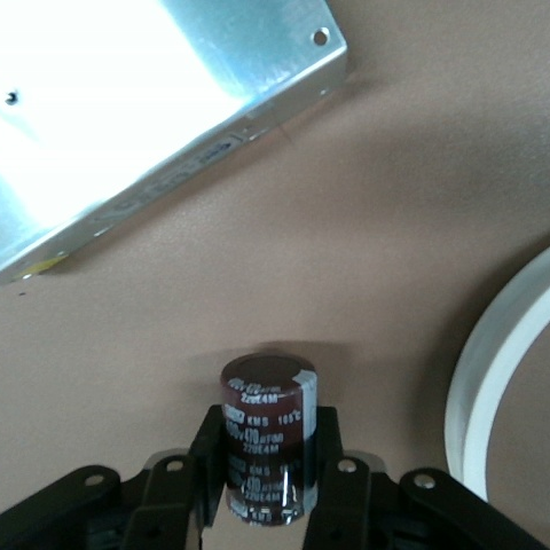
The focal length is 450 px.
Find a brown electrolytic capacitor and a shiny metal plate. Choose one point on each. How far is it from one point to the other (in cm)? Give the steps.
Brown electrolytic capacitor: pixel (268, 389), depth: about 12.7 cm
Shiny metal plate: pixel (75, 109), depth: about 11.1 cm
Difference in the image plane: about 8.8 cm
Depth difference = 12.7 - 11.1 = 1.6 cm
Straight-line distance = sqrt(difference in the image plane^2 + depth difference^2) = sqrt(8.8^2 + 1.6^2) = 8.9 cm
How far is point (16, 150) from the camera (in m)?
0.114
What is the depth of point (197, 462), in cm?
12.4
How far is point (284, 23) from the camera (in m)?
0.103
